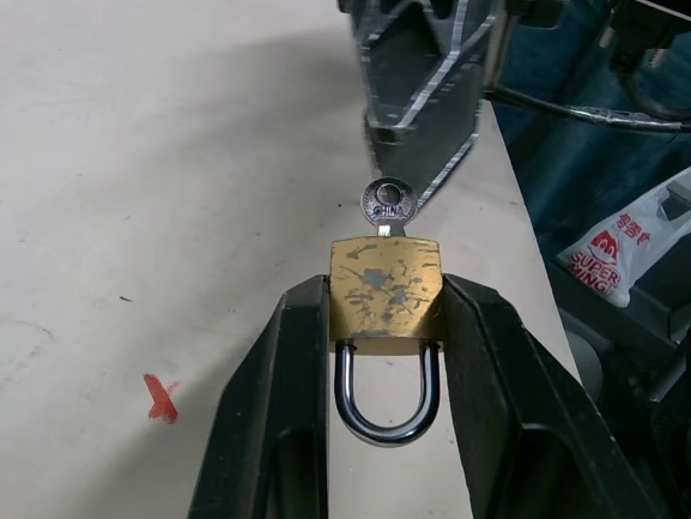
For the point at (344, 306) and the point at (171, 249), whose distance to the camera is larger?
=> The point at (171, 249).
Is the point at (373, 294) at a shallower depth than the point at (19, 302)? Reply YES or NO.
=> YES.
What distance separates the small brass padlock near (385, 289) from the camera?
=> 97 millimeters.
